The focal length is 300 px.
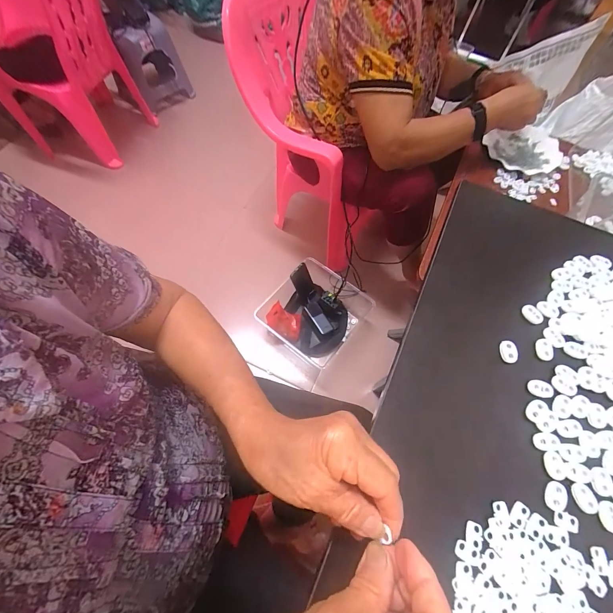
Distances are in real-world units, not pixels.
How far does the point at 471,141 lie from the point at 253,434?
30.33 inches

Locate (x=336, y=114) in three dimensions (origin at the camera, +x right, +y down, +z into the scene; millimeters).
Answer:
(76, -476, 750)

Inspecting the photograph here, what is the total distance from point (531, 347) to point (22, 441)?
0.420 m

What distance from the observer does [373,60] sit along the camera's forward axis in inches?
23.75

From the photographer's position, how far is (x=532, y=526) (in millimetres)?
237

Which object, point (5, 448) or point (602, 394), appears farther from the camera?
point (602, 394)

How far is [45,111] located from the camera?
1.499 metres

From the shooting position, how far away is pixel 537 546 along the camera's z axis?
0.759ft

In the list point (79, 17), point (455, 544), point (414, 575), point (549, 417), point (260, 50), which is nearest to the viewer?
point (414, 575)

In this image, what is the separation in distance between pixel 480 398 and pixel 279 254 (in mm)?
1165

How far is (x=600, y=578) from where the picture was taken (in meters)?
0.223

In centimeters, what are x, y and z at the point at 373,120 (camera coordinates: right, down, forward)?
(17.5, -48.2, 78.3)

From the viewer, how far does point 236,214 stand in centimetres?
138.7

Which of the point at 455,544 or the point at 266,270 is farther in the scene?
the point at 266,270

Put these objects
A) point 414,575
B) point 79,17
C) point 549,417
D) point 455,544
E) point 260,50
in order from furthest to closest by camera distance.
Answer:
point 79,17 → point 260,50 → point 549,417 → point 455,544 → point 414,575

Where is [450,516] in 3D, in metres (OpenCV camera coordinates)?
(0.119, 0.175, 0.240)

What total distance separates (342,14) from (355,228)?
535mm

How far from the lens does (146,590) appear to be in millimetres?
257

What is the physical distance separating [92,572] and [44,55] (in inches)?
63.60

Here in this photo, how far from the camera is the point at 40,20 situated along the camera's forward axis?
3.379 ft

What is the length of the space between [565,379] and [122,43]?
2199 mm

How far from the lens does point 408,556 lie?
17.2 cm

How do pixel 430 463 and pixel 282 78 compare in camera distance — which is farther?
pixel 282 78
